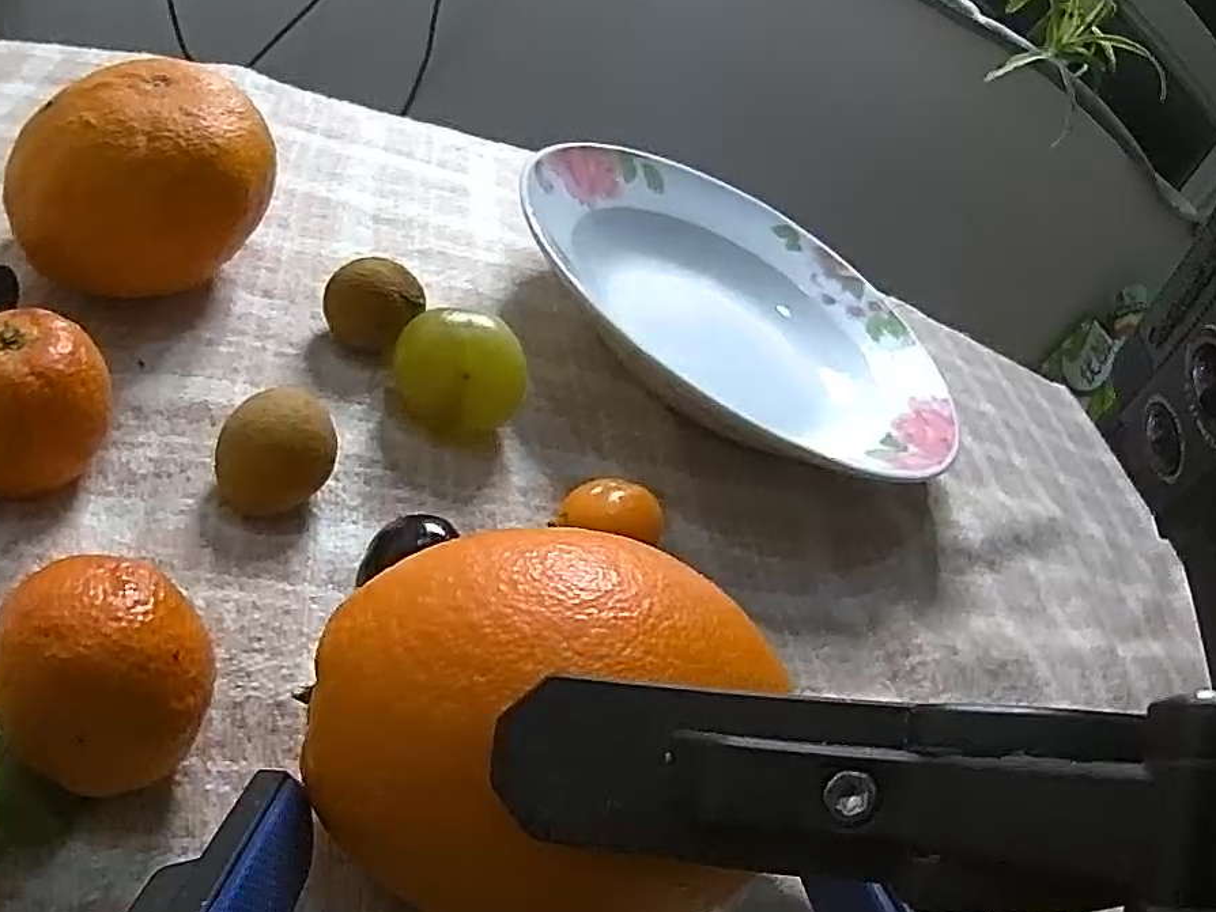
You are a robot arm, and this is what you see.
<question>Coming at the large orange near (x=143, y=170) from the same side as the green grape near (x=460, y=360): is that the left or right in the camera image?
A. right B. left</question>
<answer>A. right</answer>
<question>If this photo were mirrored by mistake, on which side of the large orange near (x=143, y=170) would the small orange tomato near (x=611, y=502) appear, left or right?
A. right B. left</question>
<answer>B. left</answer>
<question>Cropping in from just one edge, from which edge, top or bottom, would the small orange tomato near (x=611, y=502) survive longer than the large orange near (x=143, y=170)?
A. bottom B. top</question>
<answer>B. top</answer>
